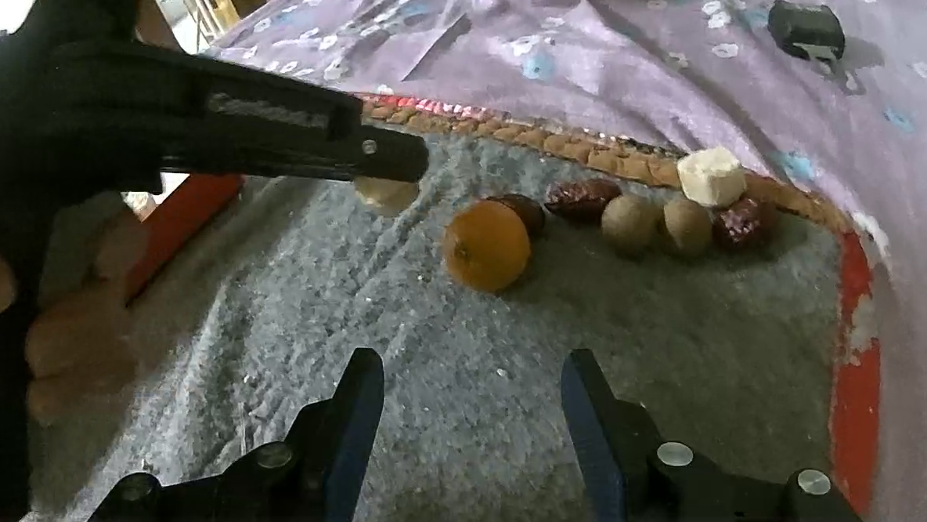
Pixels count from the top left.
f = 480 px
**Is the orange located at x=484, y=240 wider than a width of 20 millimetres? True or false?**
True

**The orange located at x=484, y=240 is fixed in place. Closer to the camera or farther from it: which way does the purple flowered cloth located at x=705, y=56 have to go to reach it?**
Closer

**Which way, right or left, should the purple flowered cloth located at x=705, y=56 be shifted to be centred horizontally in the image?**
Left

**Which is it in the photo: is the orange located at x=484, y=240 to the left or to the right of the purple flowered cloth located at x=705, y=56?**
Left

**In this photo, which way must the orange located at x=484, y=240 travel vertically to reach the purple flowered cloth located at x=705, y=56: up or down?**
Up

